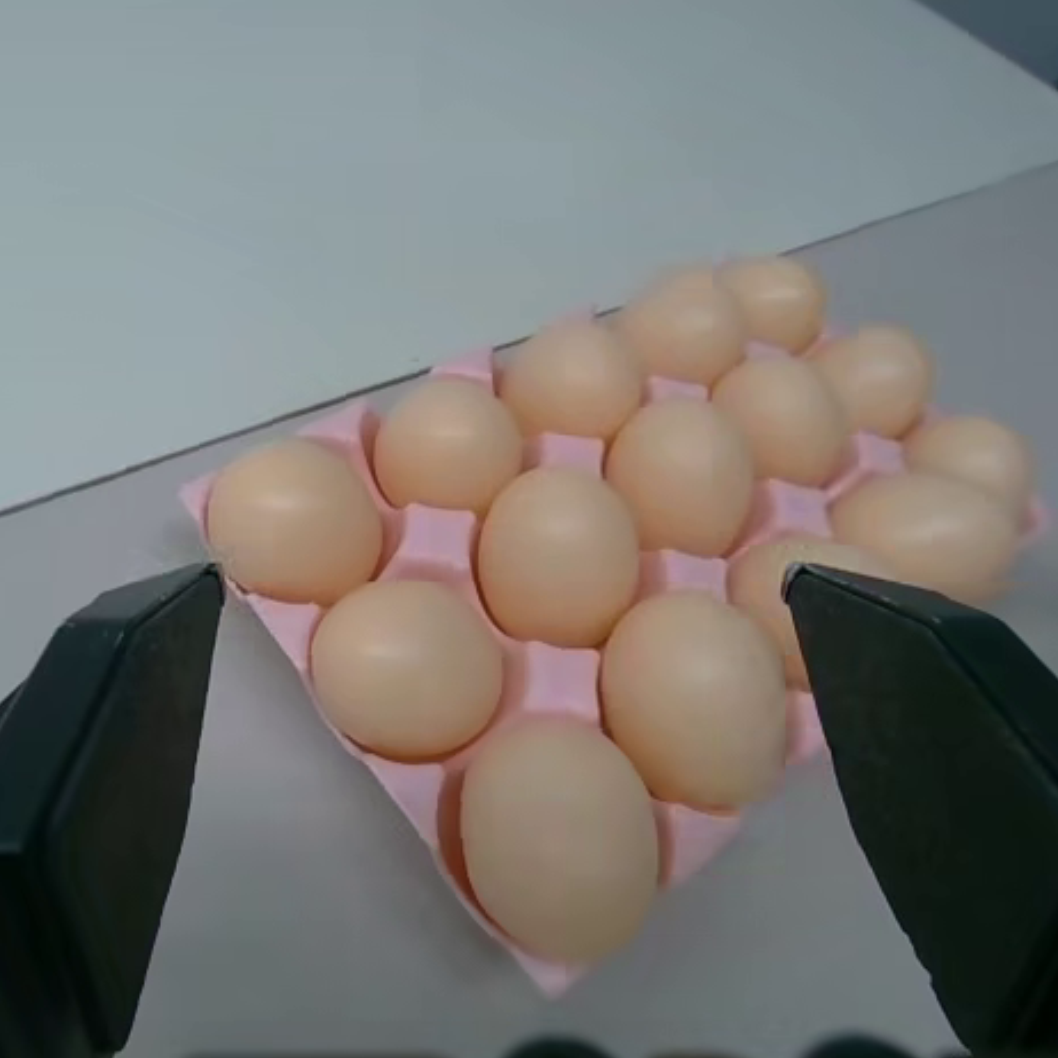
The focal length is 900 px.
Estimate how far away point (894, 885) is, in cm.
8.2
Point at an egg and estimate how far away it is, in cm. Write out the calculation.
Location: (294, 527)
Edges: (207, 522), (381, 522)
Apparent span = 381 − 207 = 174 px
Actual span ≈ 4.3 cm
Depth = focal length × actual span / apparent span = 900 × 4.3 / 174 = 22.2 cm
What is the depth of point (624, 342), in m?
0.274
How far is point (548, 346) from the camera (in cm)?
26.2
